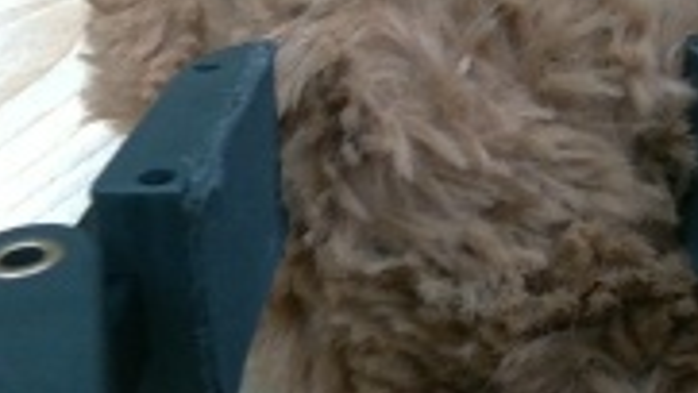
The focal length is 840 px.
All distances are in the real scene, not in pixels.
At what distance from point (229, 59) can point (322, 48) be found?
0.011 m

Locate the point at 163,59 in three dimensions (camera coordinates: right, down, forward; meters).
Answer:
(-0.028, -0.021, 0.132)

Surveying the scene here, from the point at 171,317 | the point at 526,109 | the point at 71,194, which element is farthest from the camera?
the point at 71,194

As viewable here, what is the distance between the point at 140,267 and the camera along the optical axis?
8.0cm

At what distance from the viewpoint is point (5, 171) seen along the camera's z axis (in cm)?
20.0

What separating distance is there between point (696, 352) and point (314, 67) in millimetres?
59

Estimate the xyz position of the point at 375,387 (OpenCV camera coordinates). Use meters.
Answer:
(0.004, 0.025, 0.112)

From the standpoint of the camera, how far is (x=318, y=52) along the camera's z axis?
10.5 cm

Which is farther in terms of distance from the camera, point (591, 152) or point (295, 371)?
point (295, 371)

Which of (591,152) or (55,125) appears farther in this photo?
(55,125)

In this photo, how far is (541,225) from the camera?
101 mm

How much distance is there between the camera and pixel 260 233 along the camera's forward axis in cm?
9.8

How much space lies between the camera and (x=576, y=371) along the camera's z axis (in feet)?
0.340

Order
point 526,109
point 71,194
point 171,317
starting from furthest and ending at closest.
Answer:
point 71,194 → point 526,109 → point 171,317

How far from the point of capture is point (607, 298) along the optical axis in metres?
0.101

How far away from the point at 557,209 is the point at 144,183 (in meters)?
0.049

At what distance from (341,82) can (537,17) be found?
2.6 centimetres

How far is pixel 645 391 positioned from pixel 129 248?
64mm

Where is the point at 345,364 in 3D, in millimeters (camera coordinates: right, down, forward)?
(0, 22, 114)

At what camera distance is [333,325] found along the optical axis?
11.1cm

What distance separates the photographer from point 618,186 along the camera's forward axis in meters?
0.101

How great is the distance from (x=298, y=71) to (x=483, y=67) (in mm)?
23
